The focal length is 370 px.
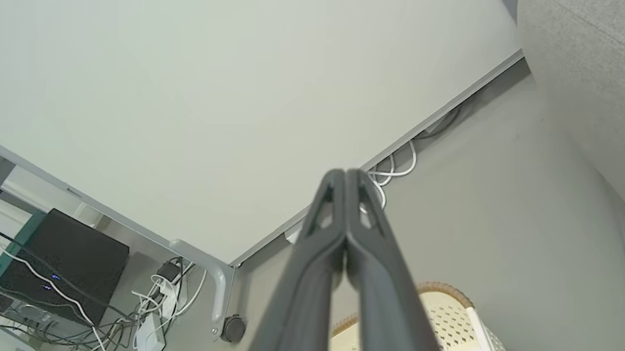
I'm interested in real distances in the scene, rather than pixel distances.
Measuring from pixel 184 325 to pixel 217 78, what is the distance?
33.93 inches

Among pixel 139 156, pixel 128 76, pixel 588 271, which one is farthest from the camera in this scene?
pixel 139 156

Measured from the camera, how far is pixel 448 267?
622mm

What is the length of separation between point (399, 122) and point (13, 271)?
1.696 meters

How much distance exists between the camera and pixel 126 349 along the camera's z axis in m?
1.424

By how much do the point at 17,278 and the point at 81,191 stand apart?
3.451ft

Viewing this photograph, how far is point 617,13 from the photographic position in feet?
0.770

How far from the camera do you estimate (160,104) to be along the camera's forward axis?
745mm

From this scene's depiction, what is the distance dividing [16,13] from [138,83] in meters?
0.214

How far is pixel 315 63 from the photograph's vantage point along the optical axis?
0.694m

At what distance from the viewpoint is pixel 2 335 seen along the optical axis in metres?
1.697

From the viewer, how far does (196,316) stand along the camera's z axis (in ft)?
3.897

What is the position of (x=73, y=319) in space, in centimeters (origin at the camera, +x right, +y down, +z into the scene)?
(-103.8, 63.0, 169.0)

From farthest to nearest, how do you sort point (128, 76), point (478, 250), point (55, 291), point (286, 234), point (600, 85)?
point (55, 291), point (286, 234), point (128, 76), point (478, 250), point (600, 85)

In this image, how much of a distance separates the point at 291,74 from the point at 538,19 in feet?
1.501

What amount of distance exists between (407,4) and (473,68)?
194 millimetres

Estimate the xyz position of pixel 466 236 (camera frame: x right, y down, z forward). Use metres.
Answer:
(0.271, 0.109, 0.631)

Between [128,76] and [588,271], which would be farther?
[128,76]

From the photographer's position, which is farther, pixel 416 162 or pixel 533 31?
pixel 416 162

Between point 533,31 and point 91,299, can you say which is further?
point 91,299

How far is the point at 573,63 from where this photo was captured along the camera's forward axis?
0.939ft

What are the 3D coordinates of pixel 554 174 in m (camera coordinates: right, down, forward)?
(0.399, -0.001, 0.568)

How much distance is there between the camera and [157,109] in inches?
29.64
